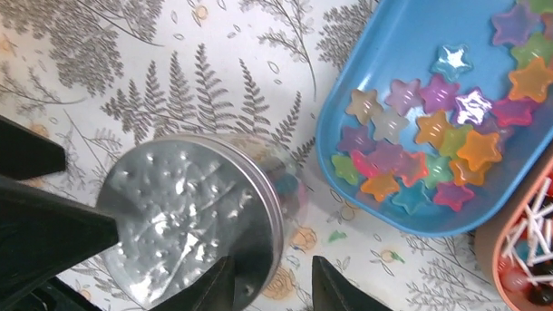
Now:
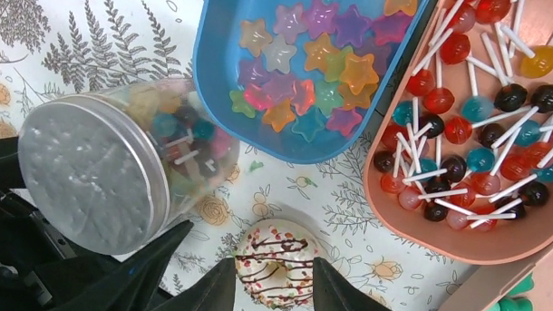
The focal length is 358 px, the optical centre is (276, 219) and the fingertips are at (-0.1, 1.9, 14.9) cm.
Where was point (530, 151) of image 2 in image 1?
out of view
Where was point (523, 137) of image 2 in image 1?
out of view
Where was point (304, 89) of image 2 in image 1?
[415, 161]
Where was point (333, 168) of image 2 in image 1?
[425, 243]
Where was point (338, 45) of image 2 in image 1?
[456, 123]
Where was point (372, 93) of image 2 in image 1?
[486, 171]
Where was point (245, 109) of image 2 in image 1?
[348, 175]
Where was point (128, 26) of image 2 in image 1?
[217, 81]
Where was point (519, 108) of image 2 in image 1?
out of view
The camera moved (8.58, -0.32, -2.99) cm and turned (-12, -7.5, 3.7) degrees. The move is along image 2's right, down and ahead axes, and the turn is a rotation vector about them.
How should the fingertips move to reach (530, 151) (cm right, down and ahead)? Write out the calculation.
Match in image 1: out of view, so can't triangulate
Estimated depth ≈ 18.1 cm
Right of the camera ≈ 13.1 cm
Down from the camera ≈ -3.5 cm
Offset = (right, down, depth) - fingertips = (13.1, -3.5, 18.1) - (-0.1, 1.9, 14.9) = (13.2, -5.4, 3.2) cm
Between the fingers? no
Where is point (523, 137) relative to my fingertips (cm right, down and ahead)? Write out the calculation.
Match in image 1: out of view, so can't triangulate
Estimated depth ≈ 18.1 cm
Right of the camera ≈ 12.7 cm
Down from the camera ≈ -4.2 cm
Offset = (right, down, depth) - fingertips = (12.7, -4.2, 18.1) - (-0.1, 1.9, 14.9) = (12.8, -6.1, 3.2) cm
Between the fingers? no
